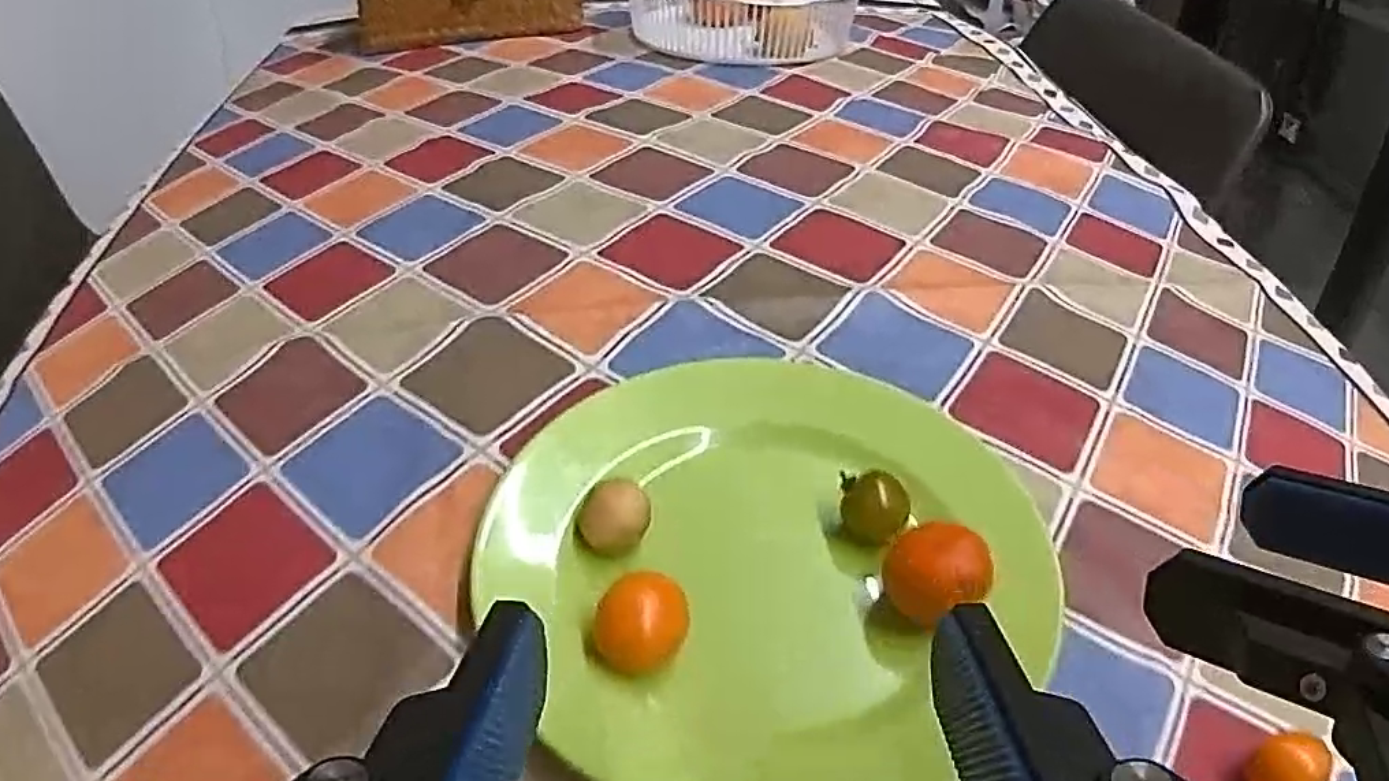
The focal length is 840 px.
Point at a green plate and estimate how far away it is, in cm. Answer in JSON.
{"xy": [789, 714], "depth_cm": 27.2}
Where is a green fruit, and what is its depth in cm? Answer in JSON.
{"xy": [872, 504], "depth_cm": 32.1}
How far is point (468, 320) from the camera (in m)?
0.435
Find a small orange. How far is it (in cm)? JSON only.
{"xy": [637, 627], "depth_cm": 26.9}
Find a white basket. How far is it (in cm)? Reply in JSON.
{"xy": [714, 28], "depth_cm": 77.9}
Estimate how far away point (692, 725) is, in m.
0.264
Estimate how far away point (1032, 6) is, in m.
1.863
